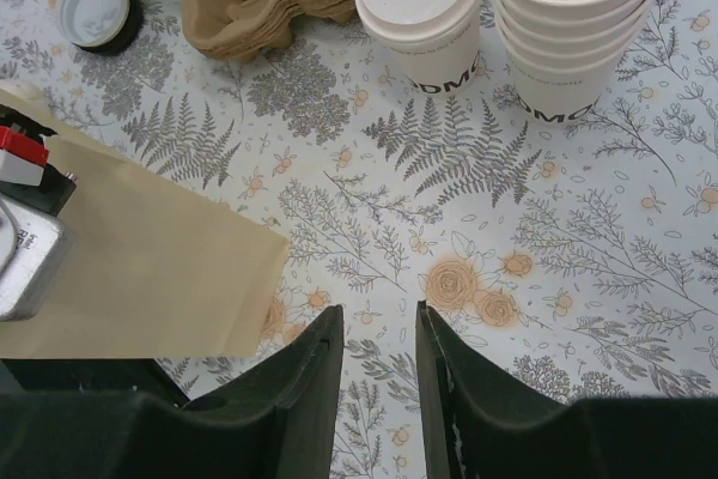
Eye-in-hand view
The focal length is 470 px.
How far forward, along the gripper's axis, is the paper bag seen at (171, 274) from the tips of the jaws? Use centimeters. 10.8 centimeters.
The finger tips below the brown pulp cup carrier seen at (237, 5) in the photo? Yes.
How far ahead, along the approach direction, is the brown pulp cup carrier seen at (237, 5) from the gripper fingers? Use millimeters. 413 millimeters.
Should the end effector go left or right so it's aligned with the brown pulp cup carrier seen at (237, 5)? Left.
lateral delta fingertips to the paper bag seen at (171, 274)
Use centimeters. Left 14.0 centimeters.
